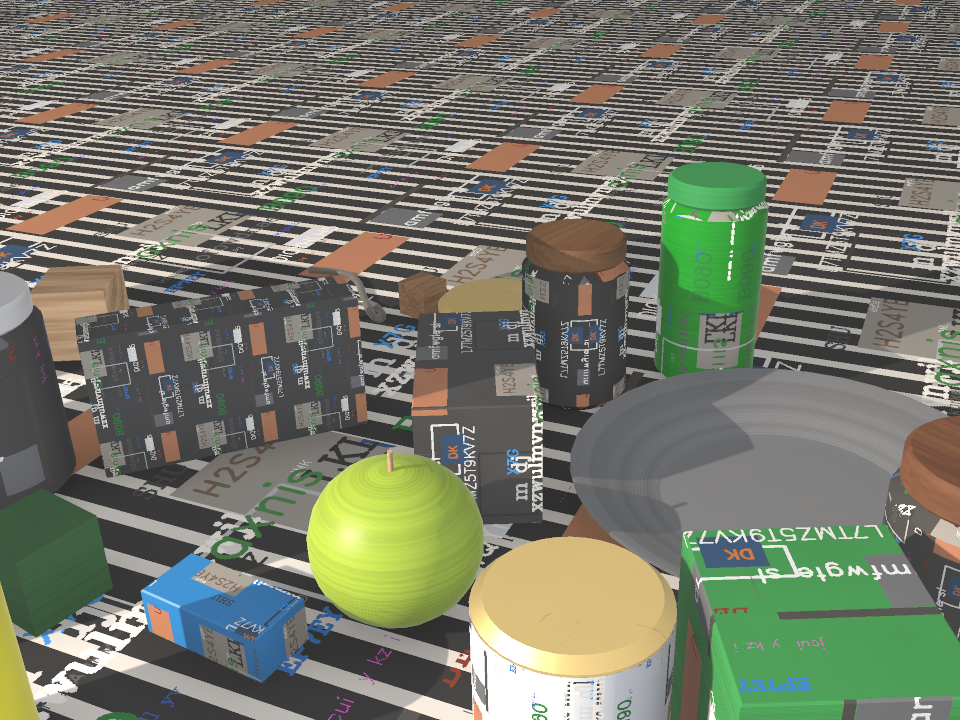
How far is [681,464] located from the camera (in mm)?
616

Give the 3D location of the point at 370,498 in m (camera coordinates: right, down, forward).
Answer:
(-0.049, 0.062, 0.469)

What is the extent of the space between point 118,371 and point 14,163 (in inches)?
30.55

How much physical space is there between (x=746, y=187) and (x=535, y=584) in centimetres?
38.2

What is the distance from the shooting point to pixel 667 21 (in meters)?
2.046

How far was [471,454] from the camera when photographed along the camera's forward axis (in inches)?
21.77

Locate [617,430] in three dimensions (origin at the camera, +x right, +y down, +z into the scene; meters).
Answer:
(0.082, 0.042, 0.626)

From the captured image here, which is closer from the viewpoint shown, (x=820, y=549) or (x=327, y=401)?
(x=820, y=549)

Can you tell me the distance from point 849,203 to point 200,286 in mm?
629

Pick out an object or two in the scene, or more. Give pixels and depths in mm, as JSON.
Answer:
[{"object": "box", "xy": [223, 372], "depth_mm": 624}, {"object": "block", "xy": [50, 560], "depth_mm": 497}]

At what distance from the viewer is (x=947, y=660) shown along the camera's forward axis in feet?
0.997

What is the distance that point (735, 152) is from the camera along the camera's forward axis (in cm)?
121.5

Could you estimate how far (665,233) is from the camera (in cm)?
67.6

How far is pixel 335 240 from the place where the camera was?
98.4cm

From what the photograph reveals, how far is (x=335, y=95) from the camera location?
1.536 metres

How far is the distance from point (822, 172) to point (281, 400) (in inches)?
28.80

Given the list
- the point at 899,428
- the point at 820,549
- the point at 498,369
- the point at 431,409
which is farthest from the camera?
the point at 899,428

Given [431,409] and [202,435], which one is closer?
[431,409]
